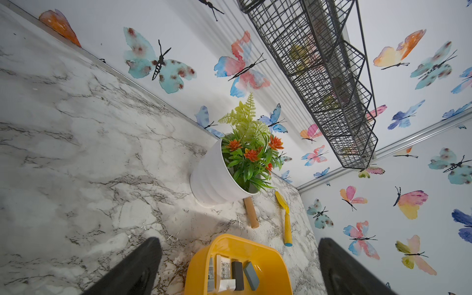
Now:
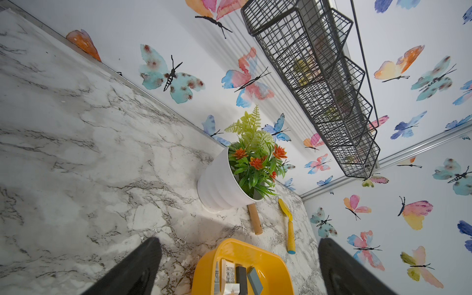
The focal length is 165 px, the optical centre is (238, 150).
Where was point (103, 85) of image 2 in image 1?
[82, 72]
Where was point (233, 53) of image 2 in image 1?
[226, 37]
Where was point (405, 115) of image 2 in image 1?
[403, 104]
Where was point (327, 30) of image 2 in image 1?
[326, 10]
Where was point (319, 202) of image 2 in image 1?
[315, 193]
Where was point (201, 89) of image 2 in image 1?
[192, 77]
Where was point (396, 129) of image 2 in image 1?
[393, 119]
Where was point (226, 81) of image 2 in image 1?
[219, 68]
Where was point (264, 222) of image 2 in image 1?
[260, 215]
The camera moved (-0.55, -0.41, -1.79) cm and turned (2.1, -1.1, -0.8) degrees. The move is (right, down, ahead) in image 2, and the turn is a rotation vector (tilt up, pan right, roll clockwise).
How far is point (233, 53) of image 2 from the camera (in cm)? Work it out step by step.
Same point in image 1: (226, 37)
Lens distortion: small, but non-square pixels can throw off triangulation
Depth ≈ 38.9 cm
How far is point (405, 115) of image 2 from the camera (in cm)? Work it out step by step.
Same point in image 1: (403, 104)
Lens distortion: small
With the camera's turn undone = (403, 104) rotated by (-2.1, 1.1, 0.8) degrees = (408, 112)
Shift in x = 408 − 405 = 3 px, too small to triangulate
Depth ≈ 61.1 cm
